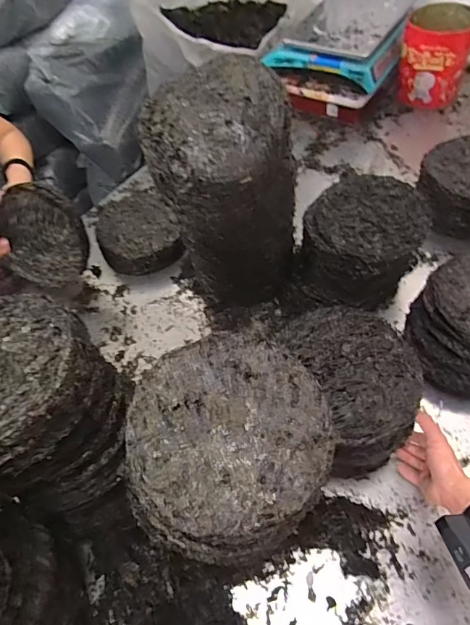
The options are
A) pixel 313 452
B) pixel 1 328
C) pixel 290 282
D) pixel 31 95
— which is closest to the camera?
pixel 313 452

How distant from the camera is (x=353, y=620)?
0.576 meters

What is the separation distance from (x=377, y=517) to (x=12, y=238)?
81.1cm

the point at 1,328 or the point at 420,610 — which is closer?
the point at 1,328

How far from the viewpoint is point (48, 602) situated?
513 millimetres

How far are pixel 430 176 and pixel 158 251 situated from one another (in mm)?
581

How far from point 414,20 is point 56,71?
45.46 inches

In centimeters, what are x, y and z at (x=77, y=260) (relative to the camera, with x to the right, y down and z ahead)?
(-30.7, -10.2, 86.2)

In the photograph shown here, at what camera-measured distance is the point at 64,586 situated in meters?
0.551

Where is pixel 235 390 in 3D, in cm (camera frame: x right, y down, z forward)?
(0.0, 8.2, 45.2)

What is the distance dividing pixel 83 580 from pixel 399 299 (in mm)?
728

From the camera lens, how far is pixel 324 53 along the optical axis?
3.789 ft

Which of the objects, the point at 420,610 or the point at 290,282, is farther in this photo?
the point at 290,282

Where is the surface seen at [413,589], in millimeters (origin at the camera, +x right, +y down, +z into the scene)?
(245, 380, 589)

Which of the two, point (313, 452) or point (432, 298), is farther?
point (432, 298)

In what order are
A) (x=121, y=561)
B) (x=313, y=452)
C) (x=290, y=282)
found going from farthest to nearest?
1. (x=290, y=282)
2. (x=121, y=561)
3. (x=313, y=452)

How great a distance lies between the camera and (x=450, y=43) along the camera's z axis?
1116 millimetres

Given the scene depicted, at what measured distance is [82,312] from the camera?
37.03 inches

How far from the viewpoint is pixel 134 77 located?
1.753 meters

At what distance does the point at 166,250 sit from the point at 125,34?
1.231 meters

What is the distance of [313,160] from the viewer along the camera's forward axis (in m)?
1.138

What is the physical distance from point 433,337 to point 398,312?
0.125 m

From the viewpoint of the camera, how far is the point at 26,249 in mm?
877
